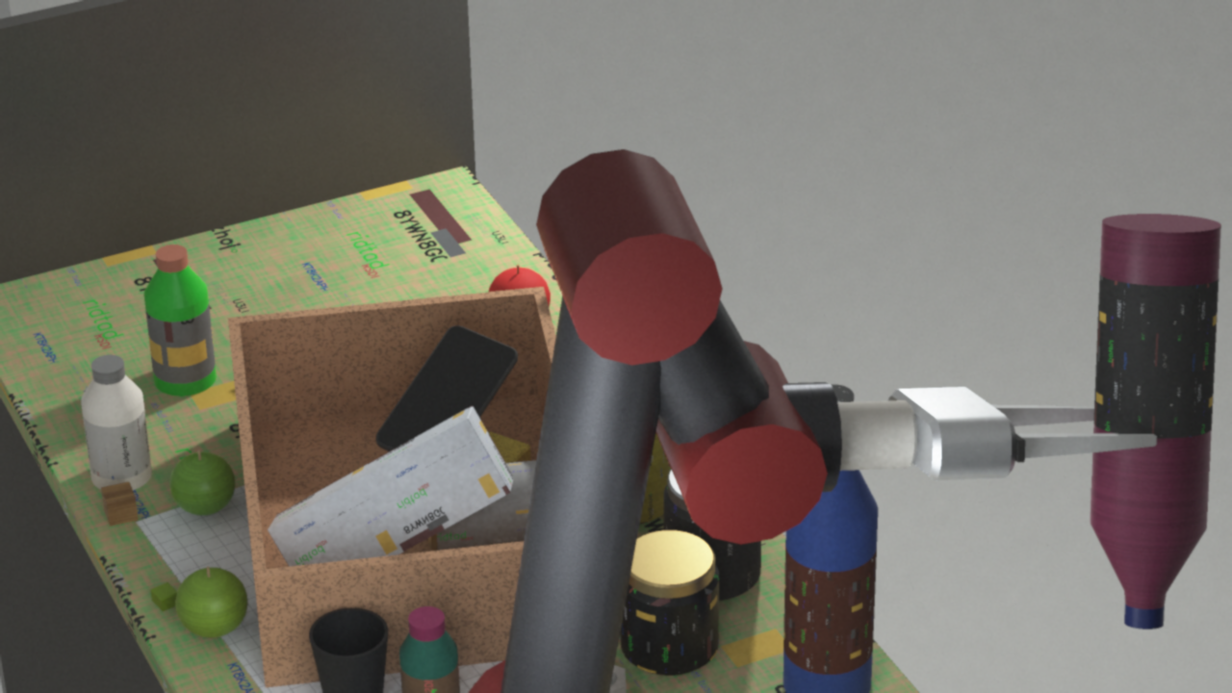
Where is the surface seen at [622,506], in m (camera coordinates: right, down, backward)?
(0.004, 0.115, -2.287)

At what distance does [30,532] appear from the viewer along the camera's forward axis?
3.451 meters

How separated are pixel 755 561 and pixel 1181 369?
57.7 cm

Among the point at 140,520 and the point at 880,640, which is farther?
the point at 880,640

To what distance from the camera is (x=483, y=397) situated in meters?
2.906

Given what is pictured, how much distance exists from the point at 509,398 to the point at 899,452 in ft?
2.614

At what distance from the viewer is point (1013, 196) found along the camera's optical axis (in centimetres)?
518.2

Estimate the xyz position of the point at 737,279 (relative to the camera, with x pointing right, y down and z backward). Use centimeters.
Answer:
(19.1, -10.5, -499.0)

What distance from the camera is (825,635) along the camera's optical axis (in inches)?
104.57

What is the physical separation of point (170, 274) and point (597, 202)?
954 mm

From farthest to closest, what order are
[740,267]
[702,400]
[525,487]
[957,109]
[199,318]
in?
[957,109] → [740,267] → [199,318] → [525,487] → [702,400]

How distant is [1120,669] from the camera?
4.196m

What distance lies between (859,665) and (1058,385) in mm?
2111

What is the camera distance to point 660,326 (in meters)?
2.184

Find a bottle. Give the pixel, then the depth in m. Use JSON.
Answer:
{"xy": [1154, 398], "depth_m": 2.360}

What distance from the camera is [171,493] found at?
9.595 feet

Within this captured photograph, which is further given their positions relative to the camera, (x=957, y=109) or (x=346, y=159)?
(x=957, y=109)

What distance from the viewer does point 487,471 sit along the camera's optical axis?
2759 mm
